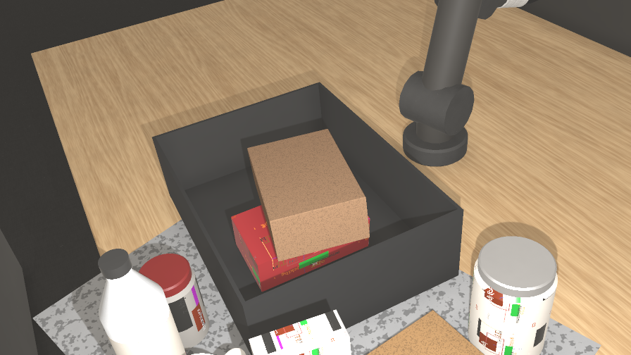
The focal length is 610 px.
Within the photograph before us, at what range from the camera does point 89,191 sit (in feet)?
3.505

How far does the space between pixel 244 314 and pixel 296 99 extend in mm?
465

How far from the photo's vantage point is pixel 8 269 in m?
1.671

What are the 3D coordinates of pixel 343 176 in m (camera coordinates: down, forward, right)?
(-0.001, 0.792, 0.036)

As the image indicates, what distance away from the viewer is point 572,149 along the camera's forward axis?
3.404 feet

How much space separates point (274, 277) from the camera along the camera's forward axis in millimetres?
834

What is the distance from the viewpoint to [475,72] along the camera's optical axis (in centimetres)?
127.4

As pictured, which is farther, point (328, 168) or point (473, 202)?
point (473, 202)

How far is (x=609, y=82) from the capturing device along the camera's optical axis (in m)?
1.198

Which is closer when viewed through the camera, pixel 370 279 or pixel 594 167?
pixel 370 279

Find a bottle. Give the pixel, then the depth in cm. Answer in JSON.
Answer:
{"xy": [135, 310], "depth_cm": 61.6}

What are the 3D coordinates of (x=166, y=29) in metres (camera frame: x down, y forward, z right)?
(-0.388, 1.597, -0.391)

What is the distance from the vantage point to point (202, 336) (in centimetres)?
78.1

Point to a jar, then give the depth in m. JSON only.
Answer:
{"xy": [180, 295], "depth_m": 0.724}

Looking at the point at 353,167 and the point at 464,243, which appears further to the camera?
the point at 353,167

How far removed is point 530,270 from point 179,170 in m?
0.593

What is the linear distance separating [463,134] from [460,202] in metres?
0.144

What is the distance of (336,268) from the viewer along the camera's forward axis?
2.337ft

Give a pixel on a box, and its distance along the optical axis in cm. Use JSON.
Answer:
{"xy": [308, 194], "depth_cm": 77.0}

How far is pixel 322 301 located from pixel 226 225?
0.282m
